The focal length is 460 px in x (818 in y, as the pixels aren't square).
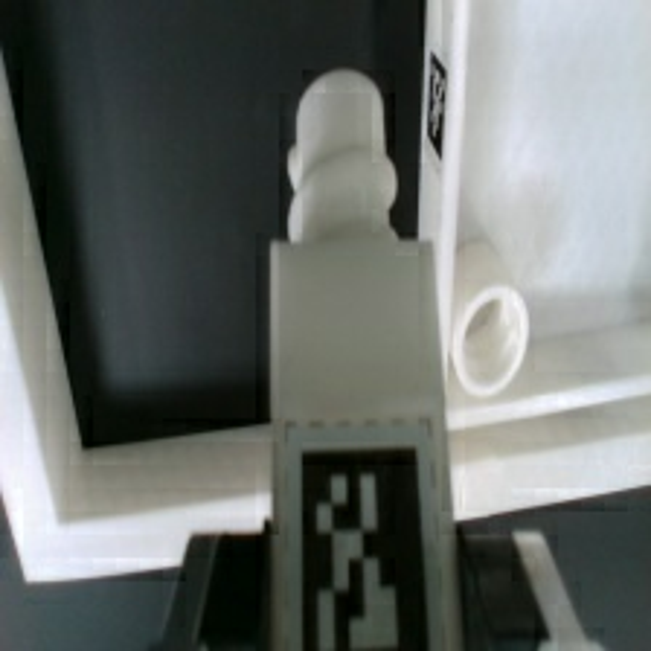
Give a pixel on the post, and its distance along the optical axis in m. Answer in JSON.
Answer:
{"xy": [350, 350], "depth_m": 0.080}

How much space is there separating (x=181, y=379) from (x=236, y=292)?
39 mm

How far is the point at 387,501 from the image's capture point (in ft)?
0.25

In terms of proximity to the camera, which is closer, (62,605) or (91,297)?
(91,297)

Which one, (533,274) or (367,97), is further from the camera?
(533,274)

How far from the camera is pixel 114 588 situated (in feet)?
0.84

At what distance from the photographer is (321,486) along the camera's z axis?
75mm

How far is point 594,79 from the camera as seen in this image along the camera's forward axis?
0.658 feet

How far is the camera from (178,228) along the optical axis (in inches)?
7.99

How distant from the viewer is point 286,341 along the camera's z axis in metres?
0.08

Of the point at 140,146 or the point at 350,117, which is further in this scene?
the point at 140,146

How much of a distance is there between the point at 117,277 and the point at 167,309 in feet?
0.07

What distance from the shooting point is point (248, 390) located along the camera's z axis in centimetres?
23.1

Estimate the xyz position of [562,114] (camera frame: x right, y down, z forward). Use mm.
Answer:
(103, -51, 204)

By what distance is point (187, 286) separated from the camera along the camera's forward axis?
21.1cm

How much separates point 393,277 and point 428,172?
0.393ft

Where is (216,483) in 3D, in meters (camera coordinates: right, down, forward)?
(-0.054, 0.044, 0.218)

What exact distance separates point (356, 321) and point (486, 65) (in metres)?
0.14

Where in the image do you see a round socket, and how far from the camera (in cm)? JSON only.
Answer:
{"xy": [486, 335], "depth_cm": 21.4}
